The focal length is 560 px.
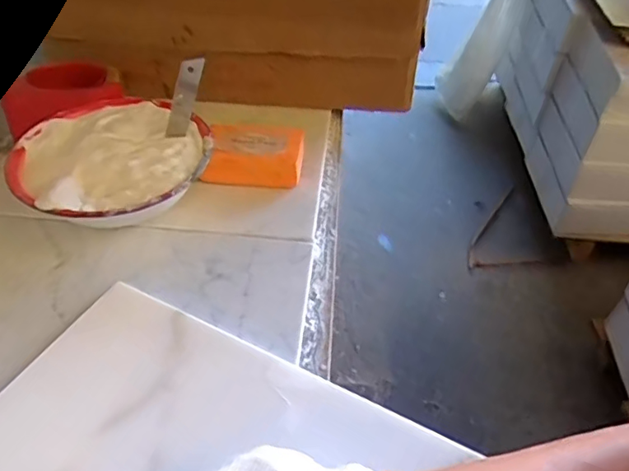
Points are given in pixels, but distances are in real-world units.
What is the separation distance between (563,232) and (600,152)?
25.3cm

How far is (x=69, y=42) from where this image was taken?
619mm

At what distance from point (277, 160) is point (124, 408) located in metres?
0.262

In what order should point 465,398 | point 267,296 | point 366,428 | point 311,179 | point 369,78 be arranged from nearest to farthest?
point 366,428, point 267,296, point 311,179, point 369,78, point 465,398

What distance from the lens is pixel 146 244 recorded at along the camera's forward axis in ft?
1.575

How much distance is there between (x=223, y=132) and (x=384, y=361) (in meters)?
0.866

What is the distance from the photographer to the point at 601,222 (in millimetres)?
1385

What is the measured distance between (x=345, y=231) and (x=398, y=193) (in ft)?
0.731

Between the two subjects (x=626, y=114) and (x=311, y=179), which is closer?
(x=311, y=179)

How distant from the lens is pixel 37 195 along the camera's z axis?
1.469 feet

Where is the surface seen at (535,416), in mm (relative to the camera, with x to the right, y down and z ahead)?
(426, 348, 1078)

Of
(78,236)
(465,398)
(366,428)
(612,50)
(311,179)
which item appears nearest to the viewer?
(366,428)

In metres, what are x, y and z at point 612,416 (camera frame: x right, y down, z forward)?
(0.550, 0.334, 1.035)

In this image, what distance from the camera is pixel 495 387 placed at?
1191 millimetres

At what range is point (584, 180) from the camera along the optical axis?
1.306m

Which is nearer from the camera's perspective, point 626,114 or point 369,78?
point 369,78

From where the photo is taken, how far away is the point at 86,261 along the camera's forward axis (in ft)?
1.522

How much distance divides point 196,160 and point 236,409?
0.735 feet

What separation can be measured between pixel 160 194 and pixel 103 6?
0.873 ft

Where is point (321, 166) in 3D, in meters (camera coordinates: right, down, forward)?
(0.007, -0.070, 0.571)

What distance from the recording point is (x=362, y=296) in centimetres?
143.3

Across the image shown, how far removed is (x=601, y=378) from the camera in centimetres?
112.5

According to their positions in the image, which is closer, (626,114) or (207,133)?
(207,133)
